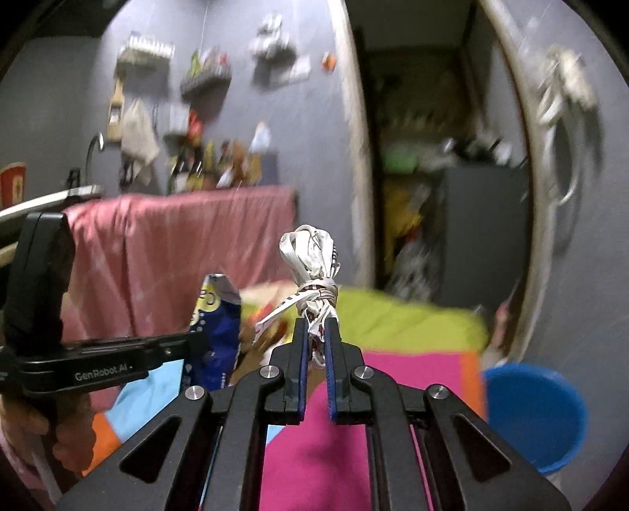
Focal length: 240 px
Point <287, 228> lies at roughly 0.775 meters from the camera.
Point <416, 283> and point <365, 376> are 1.609 meters apart.
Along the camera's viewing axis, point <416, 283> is 1.524 meters out.
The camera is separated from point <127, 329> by 0.287 meters.
